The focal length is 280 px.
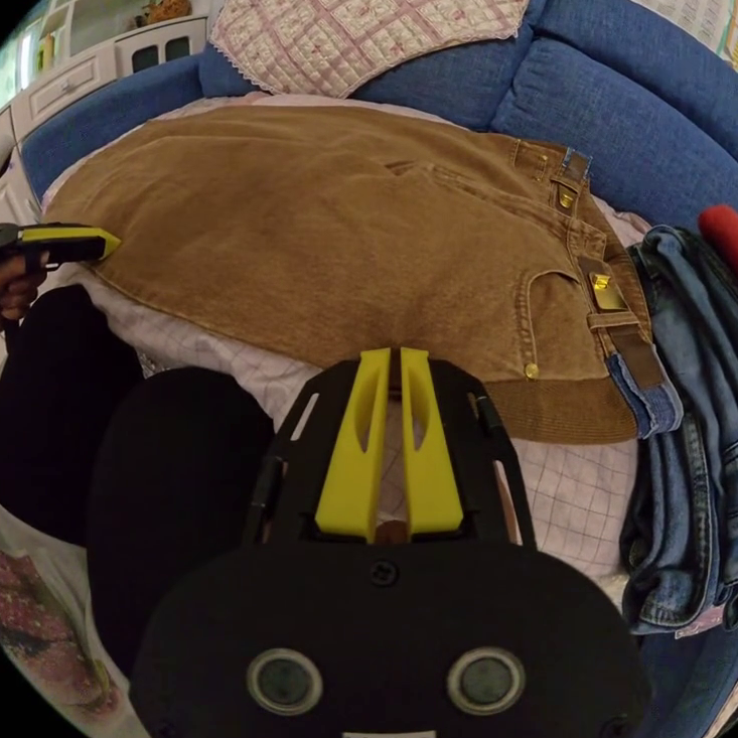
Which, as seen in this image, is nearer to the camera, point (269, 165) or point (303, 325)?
point (303, 325)

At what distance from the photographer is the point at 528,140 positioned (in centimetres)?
74.1

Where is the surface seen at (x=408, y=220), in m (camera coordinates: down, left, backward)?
(-0.274, -0.067, -0.481)

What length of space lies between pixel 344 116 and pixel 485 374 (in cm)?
115.0

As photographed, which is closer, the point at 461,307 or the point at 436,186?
the point at 461,307

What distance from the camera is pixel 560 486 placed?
33.3cm

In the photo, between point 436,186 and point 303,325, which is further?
point 436,186

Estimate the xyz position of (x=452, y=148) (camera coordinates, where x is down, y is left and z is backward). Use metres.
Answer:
(-0.707, -0.247, -0.719)

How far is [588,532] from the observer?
29.7cm

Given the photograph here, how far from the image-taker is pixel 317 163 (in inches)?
21.77

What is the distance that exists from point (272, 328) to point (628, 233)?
119.0 cm

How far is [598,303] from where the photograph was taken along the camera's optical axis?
427mm

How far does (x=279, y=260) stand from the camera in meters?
0.44

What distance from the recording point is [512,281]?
1.416 ft

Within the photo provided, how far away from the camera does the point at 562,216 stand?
53.4cm

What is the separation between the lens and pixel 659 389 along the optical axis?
0.31m

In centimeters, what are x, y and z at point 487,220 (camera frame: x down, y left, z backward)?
(-30.7, -23.9, -50.5)

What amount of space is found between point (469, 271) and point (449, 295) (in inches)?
2.76

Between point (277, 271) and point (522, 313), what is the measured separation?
0.39 meters

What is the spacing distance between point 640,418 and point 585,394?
3.92 inches

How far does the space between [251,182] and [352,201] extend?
0.871ft
